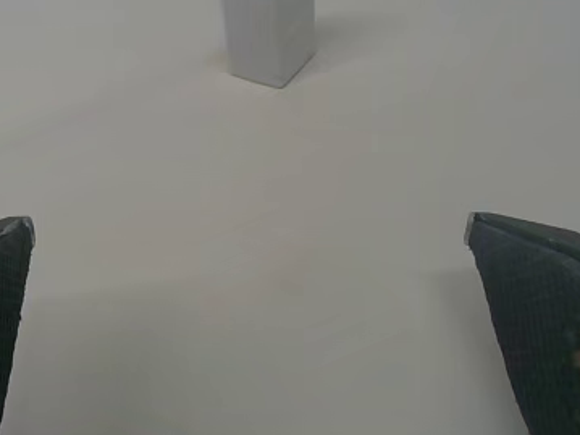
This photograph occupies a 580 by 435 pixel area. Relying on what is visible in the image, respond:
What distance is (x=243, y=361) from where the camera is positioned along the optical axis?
111 mm

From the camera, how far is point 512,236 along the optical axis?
0.09 metres

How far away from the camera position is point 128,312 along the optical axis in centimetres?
11.5

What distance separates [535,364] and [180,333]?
0.189ft

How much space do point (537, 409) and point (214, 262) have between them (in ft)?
0.21

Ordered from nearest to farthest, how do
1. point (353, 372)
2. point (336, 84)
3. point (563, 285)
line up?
point (563, 285) → point (353, 372) → point (336, 84)

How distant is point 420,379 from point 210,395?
34mm

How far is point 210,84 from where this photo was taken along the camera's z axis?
173 millimetres

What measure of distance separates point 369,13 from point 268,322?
4.43 inches

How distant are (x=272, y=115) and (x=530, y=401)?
9.8 cm

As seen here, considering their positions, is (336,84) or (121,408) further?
(336,84)

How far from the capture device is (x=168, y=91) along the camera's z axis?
171 mm

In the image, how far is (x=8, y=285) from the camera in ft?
0.28

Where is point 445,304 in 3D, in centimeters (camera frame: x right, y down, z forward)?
(2.6, 1.5, 11.6)

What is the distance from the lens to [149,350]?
11.0cm

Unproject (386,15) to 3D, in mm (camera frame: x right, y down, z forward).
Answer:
(28, -60, 190)

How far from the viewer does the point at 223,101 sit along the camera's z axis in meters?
0.17

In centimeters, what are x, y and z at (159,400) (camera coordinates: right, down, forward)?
(-2.1, 3.0, 10.4)

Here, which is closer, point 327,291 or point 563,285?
point 563,285

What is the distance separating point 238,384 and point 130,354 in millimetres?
19

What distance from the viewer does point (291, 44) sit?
16.8 cm

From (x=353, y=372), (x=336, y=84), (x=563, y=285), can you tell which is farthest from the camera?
(x=336, y=84)
